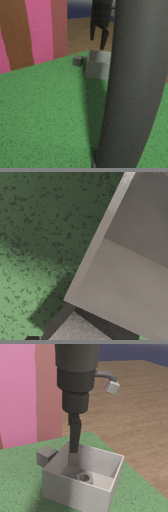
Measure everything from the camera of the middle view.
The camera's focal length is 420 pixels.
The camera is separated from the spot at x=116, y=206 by 15 cm.
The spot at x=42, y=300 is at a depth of 26 cm.
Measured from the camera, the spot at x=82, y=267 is 16 cm away.
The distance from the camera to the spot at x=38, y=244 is 25 cm.
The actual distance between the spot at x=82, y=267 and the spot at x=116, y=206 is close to 3 cm.
